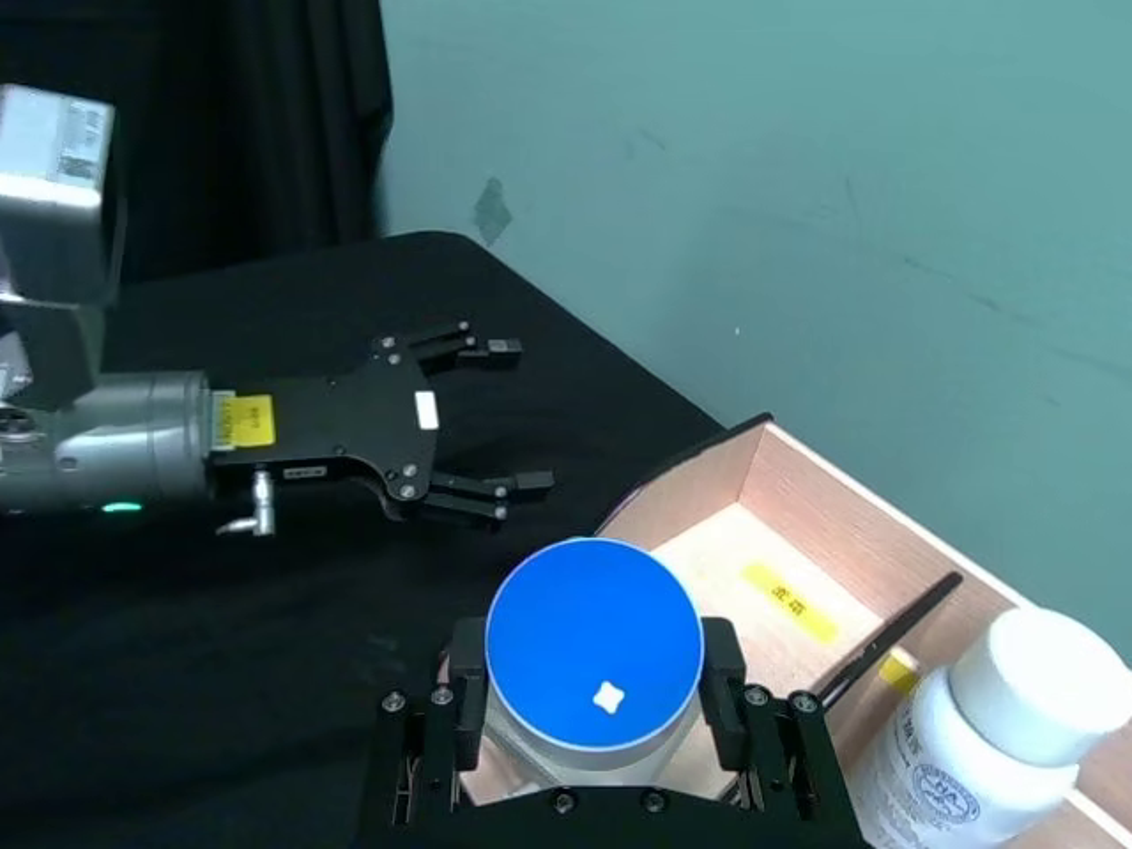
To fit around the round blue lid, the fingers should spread 4.0 cm.
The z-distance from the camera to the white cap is 17.7 cm.
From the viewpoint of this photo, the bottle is 18.9 cm away.
